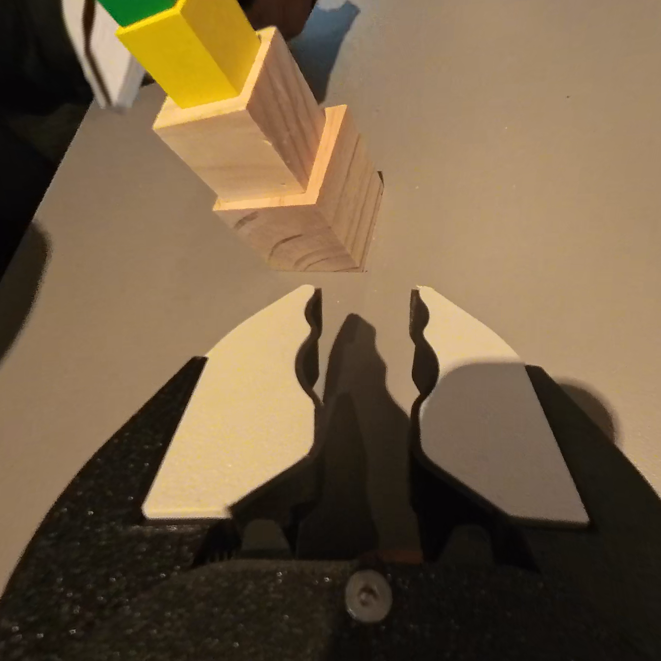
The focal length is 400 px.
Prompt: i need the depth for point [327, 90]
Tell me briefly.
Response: The picture puts point [327, 90] at a depth of 25.5 centimeters.

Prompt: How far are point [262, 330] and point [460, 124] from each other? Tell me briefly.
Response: The estimated distance from point [460, 124] to point [262, 330] is 16.5 centimeters.

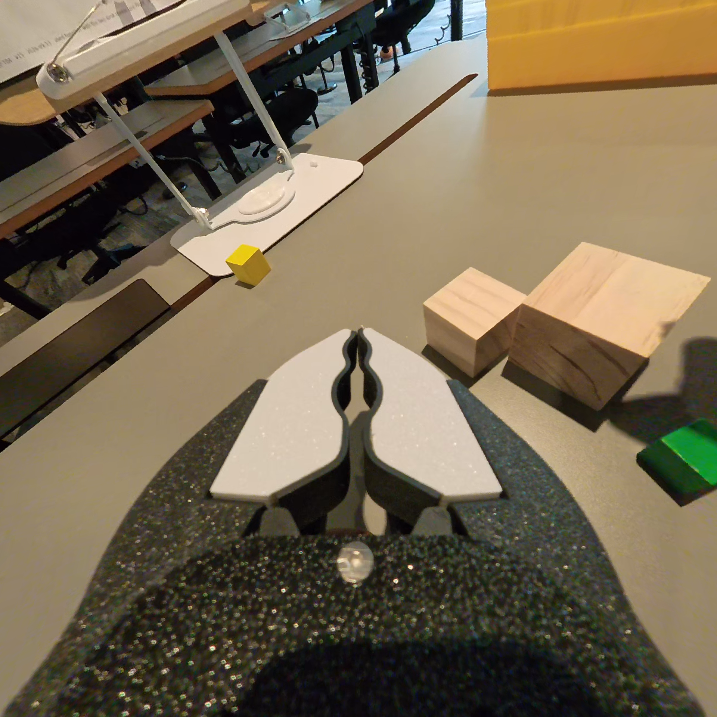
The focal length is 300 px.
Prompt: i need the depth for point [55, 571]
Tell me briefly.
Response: The picture puts point [55, 571] at a depth of 17.8 centimeters.

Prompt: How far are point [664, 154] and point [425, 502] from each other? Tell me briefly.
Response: The estimated distance from point [425, 502] to point [664, 154] is 35.6 centimeters.

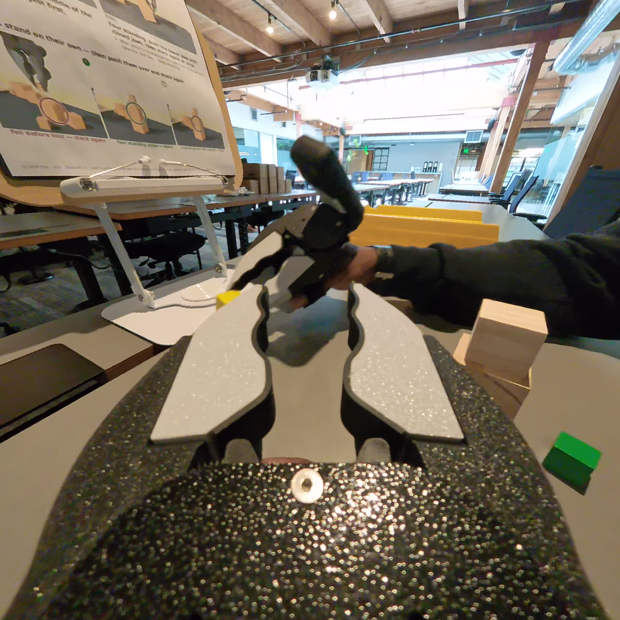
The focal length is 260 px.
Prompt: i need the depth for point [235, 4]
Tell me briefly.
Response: The picture puts point [235, 4] at a depth of 416.0 centimeters.

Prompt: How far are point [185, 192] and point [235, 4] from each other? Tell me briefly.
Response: The estimated distance from point [235, 4] to point [185, 192] is 613.3 centimeters.

